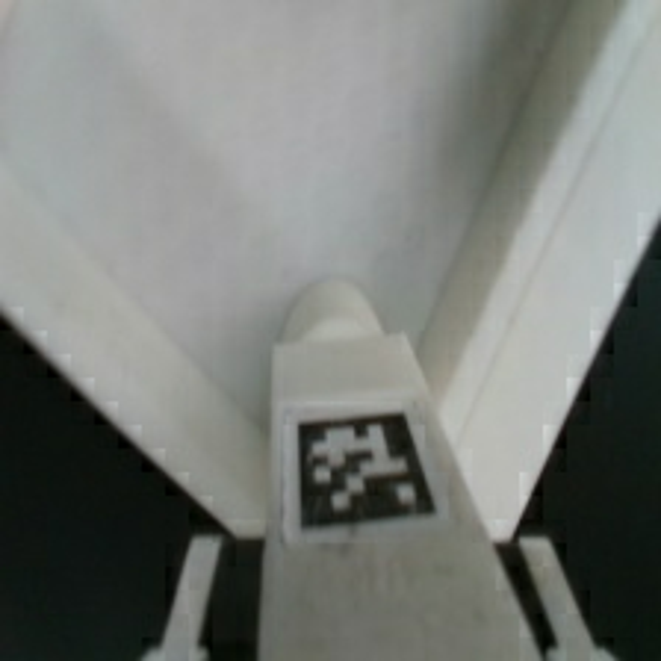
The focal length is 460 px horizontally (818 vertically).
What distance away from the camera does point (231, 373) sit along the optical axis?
0.14 metres

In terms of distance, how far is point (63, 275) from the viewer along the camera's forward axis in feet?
0.37

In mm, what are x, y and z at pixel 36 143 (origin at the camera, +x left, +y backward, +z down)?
(78, -122, -27)

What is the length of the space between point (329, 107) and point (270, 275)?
31 millimetres

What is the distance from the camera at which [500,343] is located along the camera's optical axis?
11.3cm

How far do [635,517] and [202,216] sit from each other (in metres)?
0.15

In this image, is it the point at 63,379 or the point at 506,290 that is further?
the point at 63,379

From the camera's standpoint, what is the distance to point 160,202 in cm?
12.7

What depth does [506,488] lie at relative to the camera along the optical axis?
0.388 ft

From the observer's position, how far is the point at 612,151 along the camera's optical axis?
108 mm

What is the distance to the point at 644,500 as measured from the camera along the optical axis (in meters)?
0.15

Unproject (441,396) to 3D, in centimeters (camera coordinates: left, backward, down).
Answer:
(-2.6, -11.6, 1.0)

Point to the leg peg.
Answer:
(361, 444)

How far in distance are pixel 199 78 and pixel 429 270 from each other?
0.07m

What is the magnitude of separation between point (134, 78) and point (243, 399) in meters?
0.06

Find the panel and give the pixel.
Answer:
(178, 149)

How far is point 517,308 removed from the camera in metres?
0.11
